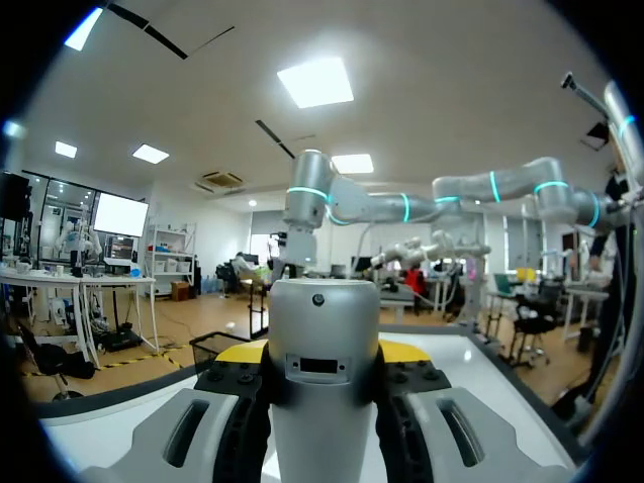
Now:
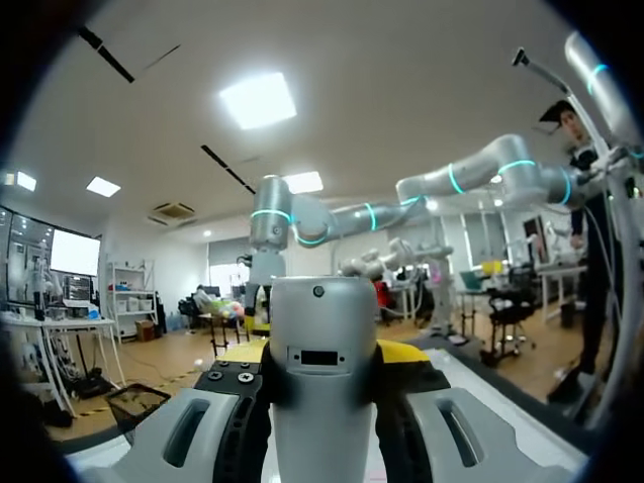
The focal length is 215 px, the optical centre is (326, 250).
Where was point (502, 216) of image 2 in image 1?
[543, 225]
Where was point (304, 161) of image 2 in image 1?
[357, 143]
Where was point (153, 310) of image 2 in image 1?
[190, 272]
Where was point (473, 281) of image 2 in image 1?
[505, 285]
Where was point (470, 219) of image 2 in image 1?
[512, 222]
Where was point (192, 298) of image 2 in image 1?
[230, 264]
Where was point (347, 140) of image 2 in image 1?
[400, 128]
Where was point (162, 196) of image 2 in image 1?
[211, 165]
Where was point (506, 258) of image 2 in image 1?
[540, 267]
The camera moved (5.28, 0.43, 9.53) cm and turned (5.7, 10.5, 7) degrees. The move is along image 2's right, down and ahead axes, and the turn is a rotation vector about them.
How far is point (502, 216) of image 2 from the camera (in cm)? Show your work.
Match in image 1: (543, 225)
Lens distortion: too large to triangulate
Estimated depth ≈ 376.8 cm
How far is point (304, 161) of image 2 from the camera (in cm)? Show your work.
Match in image 1: (357, 143)
Lens distortion: too large to triangulate
Estimated depth ≈ 278.0 cm
